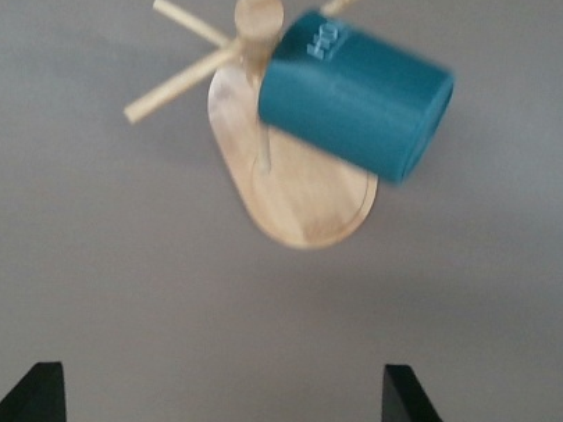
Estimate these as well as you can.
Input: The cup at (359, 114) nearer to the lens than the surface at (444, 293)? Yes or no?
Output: Yes
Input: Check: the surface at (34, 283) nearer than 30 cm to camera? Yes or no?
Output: No
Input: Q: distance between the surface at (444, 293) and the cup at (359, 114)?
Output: 341 mm
